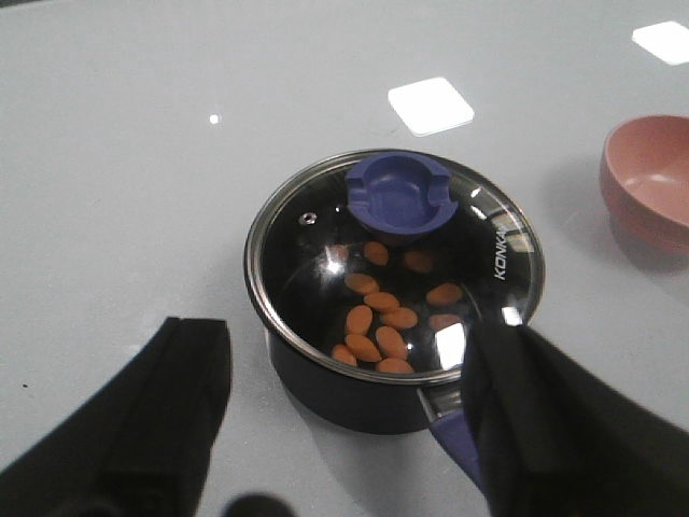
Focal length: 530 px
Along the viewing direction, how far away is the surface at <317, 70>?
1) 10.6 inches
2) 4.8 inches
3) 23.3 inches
3
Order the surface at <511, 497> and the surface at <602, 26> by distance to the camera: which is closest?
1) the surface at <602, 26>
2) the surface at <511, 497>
2
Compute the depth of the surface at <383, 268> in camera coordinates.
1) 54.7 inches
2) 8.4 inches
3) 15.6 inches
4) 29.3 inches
3
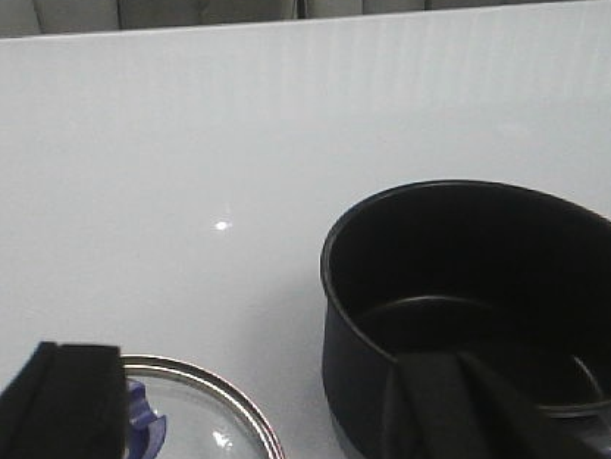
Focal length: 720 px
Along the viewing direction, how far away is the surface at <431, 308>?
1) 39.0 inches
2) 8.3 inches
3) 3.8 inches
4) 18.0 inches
4
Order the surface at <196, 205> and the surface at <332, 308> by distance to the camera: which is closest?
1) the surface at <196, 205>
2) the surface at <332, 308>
2
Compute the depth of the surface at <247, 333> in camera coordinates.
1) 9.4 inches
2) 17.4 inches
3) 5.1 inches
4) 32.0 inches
2
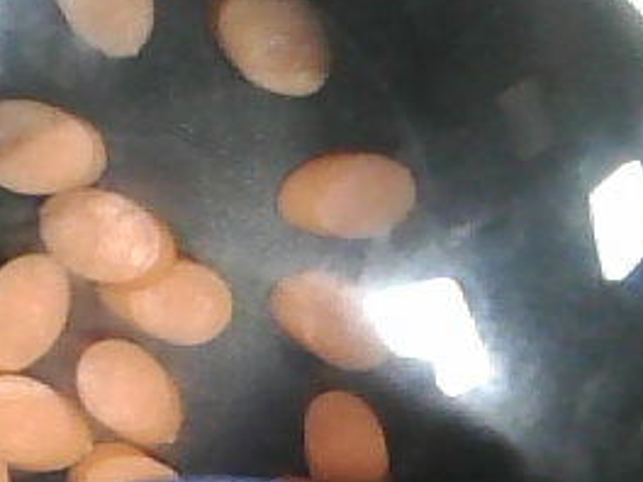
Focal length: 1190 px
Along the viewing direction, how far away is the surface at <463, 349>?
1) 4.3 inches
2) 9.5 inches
2
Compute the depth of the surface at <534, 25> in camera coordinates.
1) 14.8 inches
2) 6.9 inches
2
